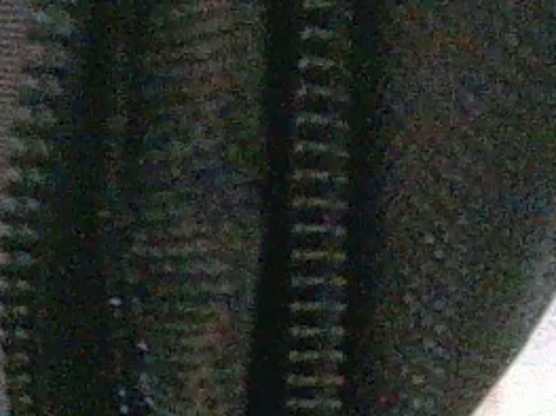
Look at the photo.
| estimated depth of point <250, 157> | 5.5cm |
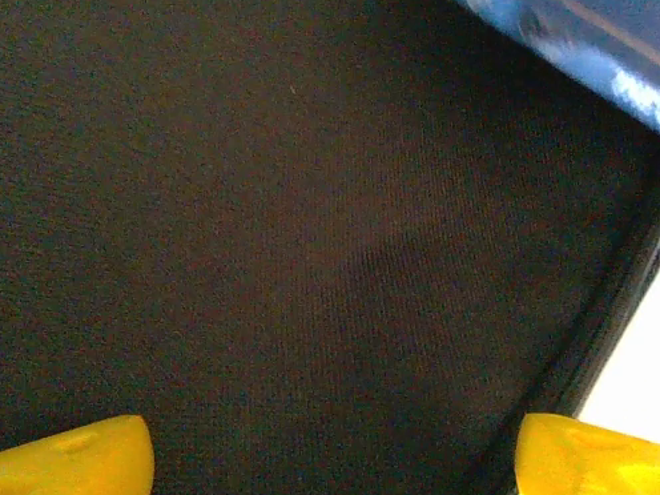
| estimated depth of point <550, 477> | 8.2cm |
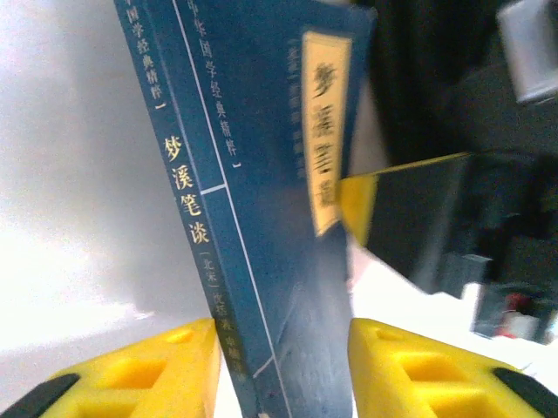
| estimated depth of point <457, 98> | 18.7cm |
